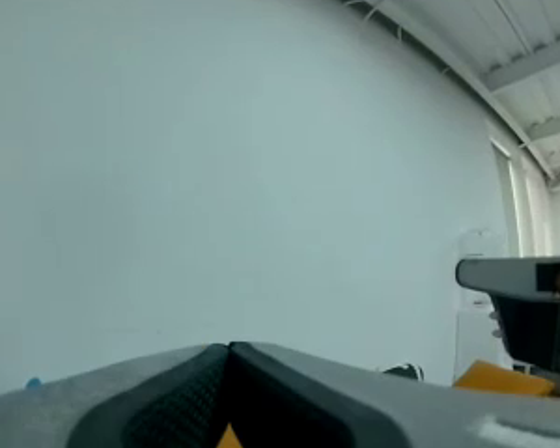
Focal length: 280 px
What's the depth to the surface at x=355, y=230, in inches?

46.7 inches or so.

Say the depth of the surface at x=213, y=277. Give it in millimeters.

It's about 819 millimeters away.

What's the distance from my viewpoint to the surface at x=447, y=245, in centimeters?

It's roughly 163.3 centimeters from the lens.

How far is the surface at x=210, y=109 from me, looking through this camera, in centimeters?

The surface at x=210, y=109 sits about 89.3 centimeters away.

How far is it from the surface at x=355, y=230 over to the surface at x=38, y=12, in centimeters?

Roughly 144.6 centimeters.

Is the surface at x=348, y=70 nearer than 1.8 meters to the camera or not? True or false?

True.

